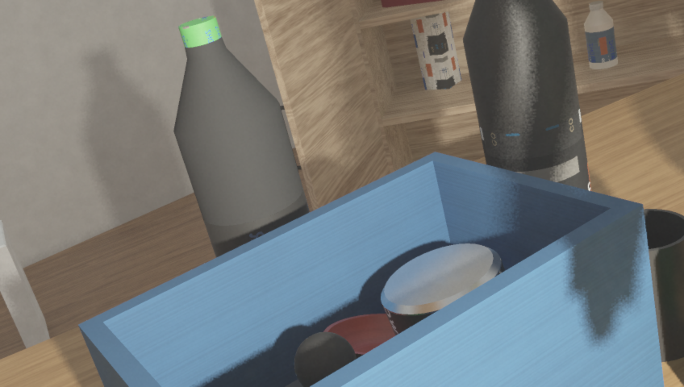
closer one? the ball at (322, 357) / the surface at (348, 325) the ball at (322, 357)
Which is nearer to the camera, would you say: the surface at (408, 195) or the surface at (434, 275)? the surface at (434, 275)
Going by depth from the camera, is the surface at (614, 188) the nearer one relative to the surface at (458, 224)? no
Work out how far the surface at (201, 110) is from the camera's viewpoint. 25.2 inches
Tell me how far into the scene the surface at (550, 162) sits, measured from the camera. 27.8 inches
